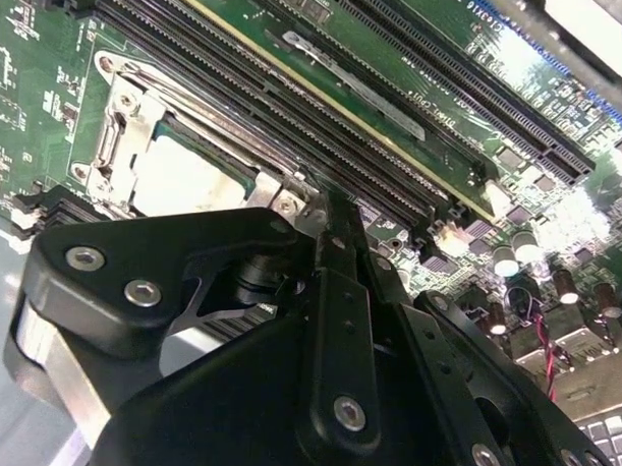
camera range to the surface at (x=181, y=396): 6.0 cm
distant one of the surface at (x=449, y=309), the surface at (x=38, y=438): the surface at (x=38, y=438)
camera depth of the surface at (x=180, y=386): 6.2 cm
nearest to cam (the surface at (x=285, y=98)|the surface at (x=331, y=306)): the surface at (x=331, y=306)
